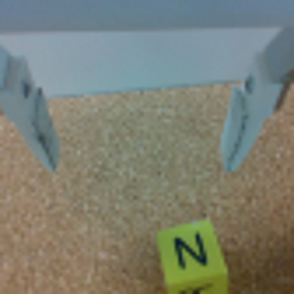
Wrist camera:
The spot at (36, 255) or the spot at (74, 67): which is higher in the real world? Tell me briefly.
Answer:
It's the spot at (74, 67).
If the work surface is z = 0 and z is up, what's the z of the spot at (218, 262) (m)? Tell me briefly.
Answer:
Its height is 0.034 meters.
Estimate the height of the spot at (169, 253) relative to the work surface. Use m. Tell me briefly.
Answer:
It's 0.035 meters up.
